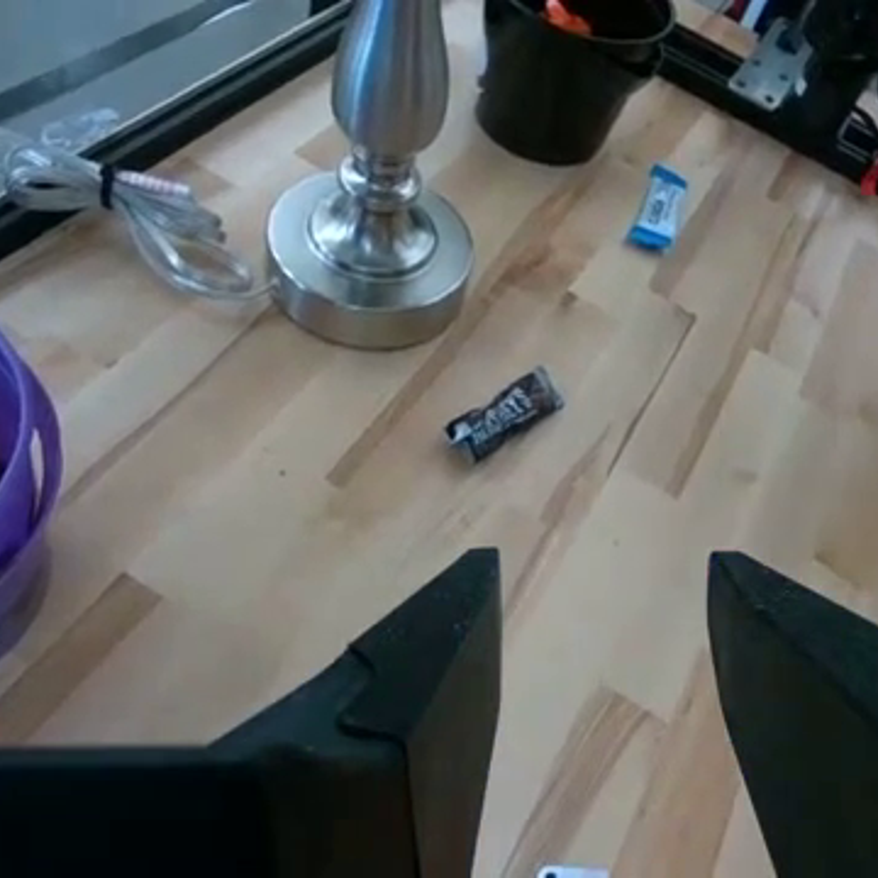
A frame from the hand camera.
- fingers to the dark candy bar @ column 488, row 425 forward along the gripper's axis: 33 cm.
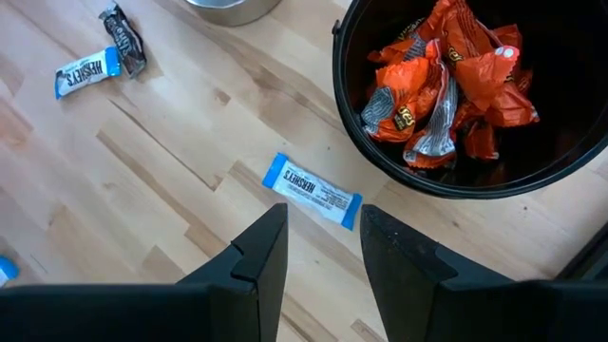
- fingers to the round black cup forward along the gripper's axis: 8 cm.
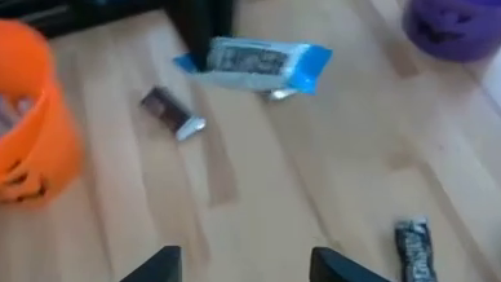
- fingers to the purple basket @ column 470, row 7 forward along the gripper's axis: 31 cm.
